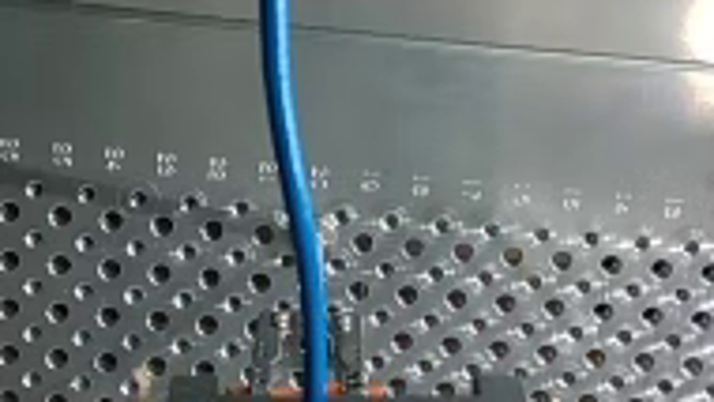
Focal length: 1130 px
Point x=13, y=388 appears at a camera distance of 46 centimetres.
The range from the camera to point x=543, y=148 is 44 centimetres.
The estimated depth of point x=539, y=216 from the camera is 45 centimetres.
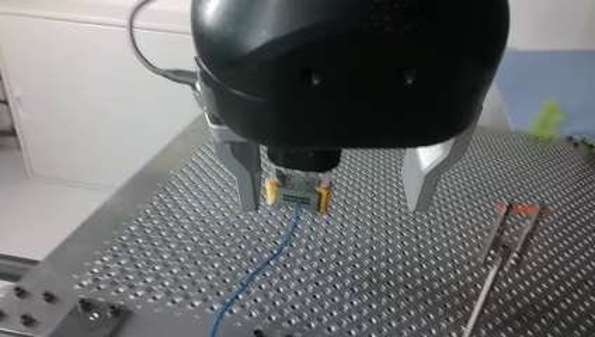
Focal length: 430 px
Point x=181, y=155 appears at a camera distance of 71 centimetres.
The range from the camera to point x=573, y=187 is 73 centimetres.
The estimated depth of point x=576, y=98 from the camera is 109 centimetres.
